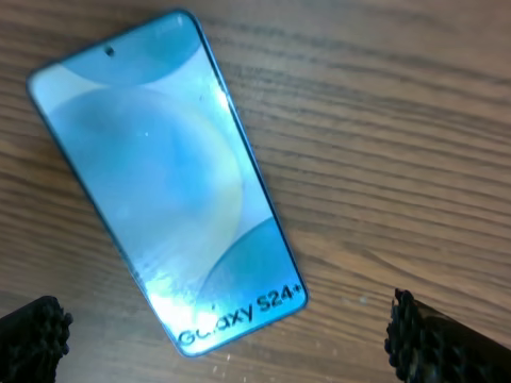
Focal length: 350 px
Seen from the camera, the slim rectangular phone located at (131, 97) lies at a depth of 14 centimeters.
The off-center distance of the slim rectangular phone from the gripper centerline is 4 centimeters left.
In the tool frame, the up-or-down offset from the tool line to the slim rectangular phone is 4 centimeters up.
